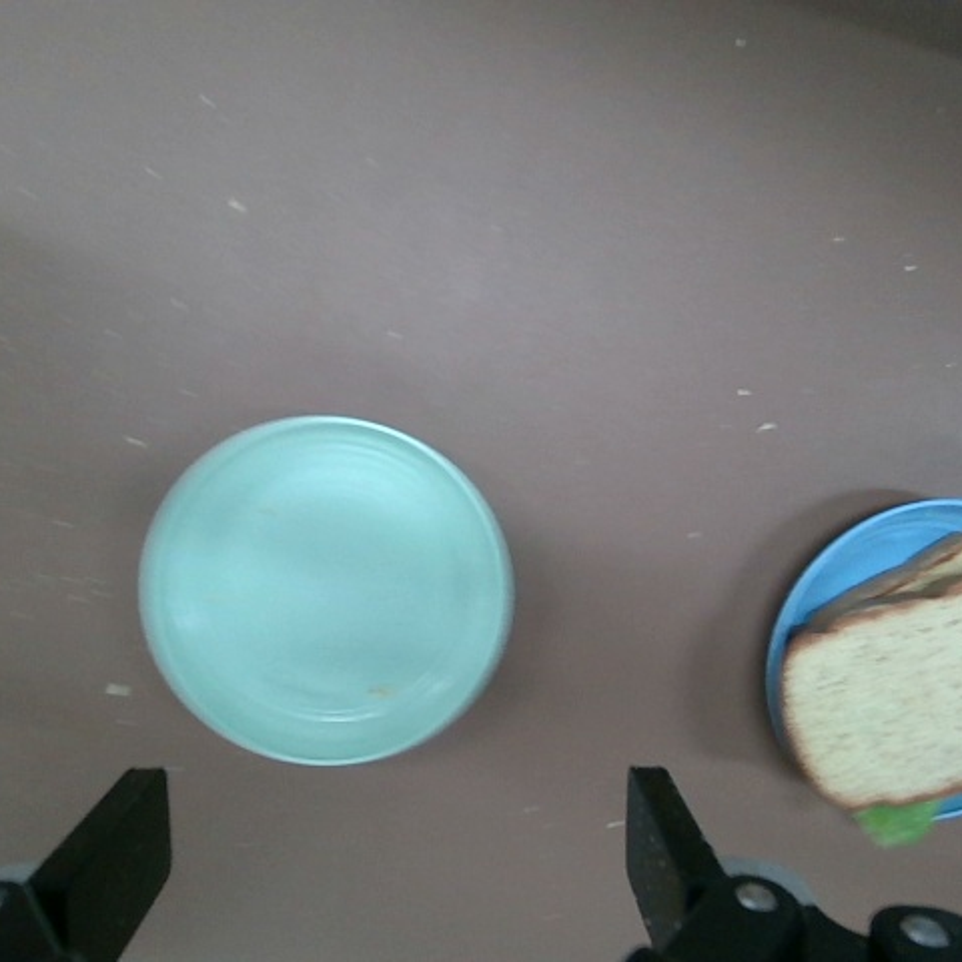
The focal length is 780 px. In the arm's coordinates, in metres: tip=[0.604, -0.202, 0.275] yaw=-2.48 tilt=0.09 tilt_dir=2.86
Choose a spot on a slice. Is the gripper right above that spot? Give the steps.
Slice: at (926, 696)
Where the gripper would land: (404, 519)
Gap right in the image ≈ 0.287 m
Gap up in the image ≈ -0.100 m
Image right, in the arm's axes = (cos(yaw), sin(yaw)) = (cos(-2.48), sin(-2.48)) = (-0.789, -0.614)
Image up, in the arm's axes = (-sin(yaw), cos(yaw)) = (0.614, -0.789)
Move = gap right × image right + gap up × image up = 0.287 × (-0.789, -0.614) + (-0.100) × (0.614, -0.789) = (-0.288, -0.097) m
Target = tip + move = (0.604, -0.202) + (-0.288, -0.097) = (0.316, -0.299) m
Distance to move = √((-0.288)² + (-0.097)²) = 0.304 m
Lined up (within 0.02 m)? 0.304 ≥ 0.02, so no
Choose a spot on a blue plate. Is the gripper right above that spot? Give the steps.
Blue plate: at (329, 582)
Where the gripper would land: (404, 519)
Gap right in the image ≈ -0.044 m
Gap up in the image ≈ -0.035 m
Image right, in the arm's axes = (cos(yaw), sin(yaw)) = (cos(-2.48), sin(-2.48)) = (-0.789, -0.614)
Image up, in the arm's axes = (-sin(yaw), cos(yaw)) = (0.614, -0.789)
Move = gap right × image right + gap up × image up = -0.044 × (-0.789, -0.614) + (-0.035) × (0.614, -0.789) = (0.013, 0.055) m
Target = tip + move = (0.604, -0.202) + (0.013, 0.055) = (0.617, -0.147) m
Distance to move = √(0.013² + 0.055²) = 0.057 m
Lined up (within 0.02 m)? 0.057 ≥ 0.02, so no
